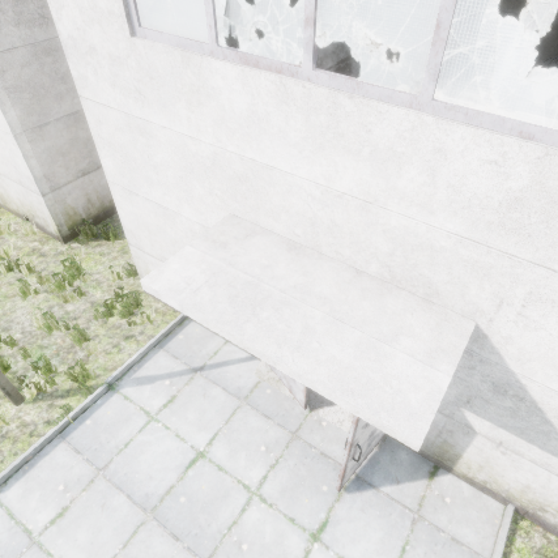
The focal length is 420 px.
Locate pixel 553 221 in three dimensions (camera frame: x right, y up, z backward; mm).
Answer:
(2121, 446, -3121)

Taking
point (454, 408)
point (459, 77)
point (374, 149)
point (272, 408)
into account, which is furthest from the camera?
point (459, 77)

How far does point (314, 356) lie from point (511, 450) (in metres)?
3.03

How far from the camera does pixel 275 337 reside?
401 cm

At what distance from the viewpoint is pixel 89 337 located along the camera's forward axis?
7.86m

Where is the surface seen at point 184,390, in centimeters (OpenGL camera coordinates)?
(-155, -184, -706)

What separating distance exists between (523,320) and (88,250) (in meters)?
8.80

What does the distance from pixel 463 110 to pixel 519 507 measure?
17.5 feet

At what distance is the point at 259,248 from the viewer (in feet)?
16.2

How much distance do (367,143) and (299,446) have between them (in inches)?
182

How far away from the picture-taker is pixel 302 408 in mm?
6791

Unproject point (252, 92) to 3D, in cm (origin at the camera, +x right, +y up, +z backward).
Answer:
(-25, 184, -409)

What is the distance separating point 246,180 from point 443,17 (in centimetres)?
266

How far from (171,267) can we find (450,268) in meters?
2.94

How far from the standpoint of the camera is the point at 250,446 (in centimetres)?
637

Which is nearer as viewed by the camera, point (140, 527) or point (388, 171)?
point (388, 171)

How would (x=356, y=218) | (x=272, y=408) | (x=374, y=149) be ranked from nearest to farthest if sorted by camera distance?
(x=374, y=149) → (x=356, y=218) → (x=272, y=408)

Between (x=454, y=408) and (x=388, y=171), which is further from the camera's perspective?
(x=454, y=408)

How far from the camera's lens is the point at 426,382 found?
365 cm

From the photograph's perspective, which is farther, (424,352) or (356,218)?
(356,218)

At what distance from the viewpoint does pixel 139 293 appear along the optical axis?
26.8ft

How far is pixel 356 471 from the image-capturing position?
20.0 ft

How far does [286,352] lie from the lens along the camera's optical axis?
3.90 metres
